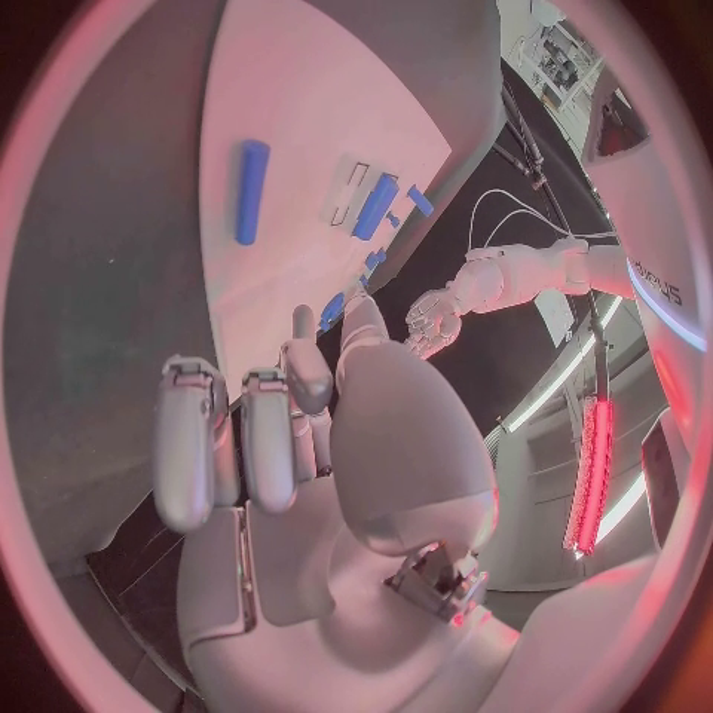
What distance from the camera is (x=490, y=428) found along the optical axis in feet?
3.31

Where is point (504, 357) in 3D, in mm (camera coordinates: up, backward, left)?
(-7, -900, -847)

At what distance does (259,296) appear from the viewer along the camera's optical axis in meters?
0.18

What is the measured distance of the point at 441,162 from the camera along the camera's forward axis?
263 millimetres

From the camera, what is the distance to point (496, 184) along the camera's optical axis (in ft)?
1.59

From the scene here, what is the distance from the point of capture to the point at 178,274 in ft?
0.31

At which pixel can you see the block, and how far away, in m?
[373, 205], 0.173 m

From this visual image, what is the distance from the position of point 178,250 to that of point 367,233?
0.574ft

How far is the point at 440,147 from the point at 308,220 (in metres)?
0.24

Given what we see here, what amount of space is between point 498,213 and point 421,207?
1.825ft

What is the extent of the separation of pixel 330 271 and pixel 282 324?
0.295ft

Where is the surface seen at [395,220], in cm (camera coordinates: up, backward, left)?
(15.2, -25.2, -6.5)

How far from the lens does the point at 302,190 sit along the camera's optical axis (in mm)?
126

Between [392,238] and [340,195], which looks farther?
[392,238]

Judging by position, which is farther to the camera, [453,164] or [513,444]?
[513,444]

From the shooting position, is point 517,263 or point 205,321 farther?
point 517,263

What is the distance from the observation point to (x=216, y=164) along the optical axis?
0.07 m

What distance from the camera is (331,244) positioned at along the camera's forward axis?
218 millimetres

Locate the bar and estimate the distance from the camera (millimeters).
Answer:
(253, 192), 84 millimeters
